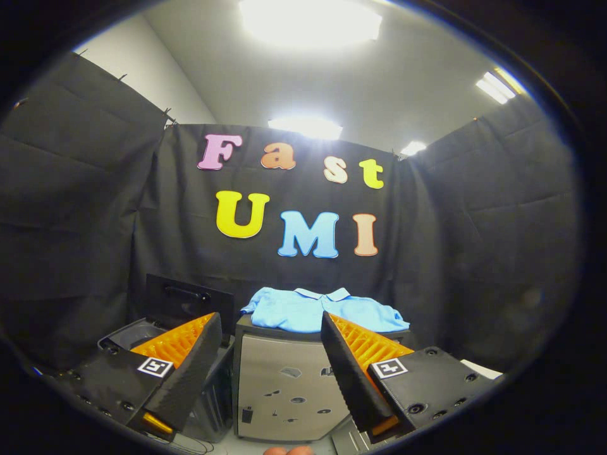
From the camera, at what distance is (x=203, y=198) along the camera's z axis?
1075mm

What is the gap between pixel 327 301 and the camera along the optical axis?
0.528 meters

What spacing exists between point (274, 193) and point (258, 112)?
60.67 inches

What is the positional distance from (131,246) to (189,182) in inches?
21.86

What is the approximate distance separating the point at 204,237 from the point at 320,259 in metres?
0.688

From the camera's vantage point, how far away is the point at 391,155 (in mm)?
1473

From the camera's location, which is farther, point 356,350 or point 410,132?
point 410,132

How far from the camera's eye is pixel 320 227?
47.75 inches

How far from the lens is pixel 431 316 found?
0.848 m

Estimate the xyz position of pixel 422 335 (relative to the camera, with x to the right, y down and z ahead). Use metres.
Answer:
(0.703, 0.681, 0.837)

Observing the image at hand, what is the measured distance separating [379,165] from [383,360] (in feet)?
5.171

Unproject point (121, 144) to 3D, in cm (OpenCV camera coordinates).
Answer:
(-91.4, -51.3, 62.8)

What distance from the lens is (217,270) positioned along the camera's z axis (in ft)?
3.420

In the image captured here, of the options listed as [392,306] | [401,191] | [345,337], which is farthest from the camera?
[401,191]

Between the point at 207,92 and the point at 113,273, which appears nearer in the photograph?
the point at 113,273

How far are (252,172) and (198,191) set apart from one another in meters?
0.362

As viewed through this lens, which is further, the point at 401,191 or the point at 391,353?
the point at 401,191

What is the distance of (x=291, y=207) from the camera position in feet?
4.009

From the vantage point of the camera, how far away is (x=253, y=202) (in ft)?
3.861

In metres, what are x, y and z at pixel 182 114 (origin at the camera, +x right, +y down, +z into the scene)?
(-1.002, -1.149, 1.258)

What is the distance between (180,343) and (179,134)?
1.439m

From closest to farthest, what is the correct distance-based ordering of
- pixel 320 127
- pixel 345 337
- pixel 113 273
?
pixel 345 337
pixel 113 273
pixel 320 127

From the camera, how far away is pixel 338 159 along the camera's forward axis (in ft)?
4.467
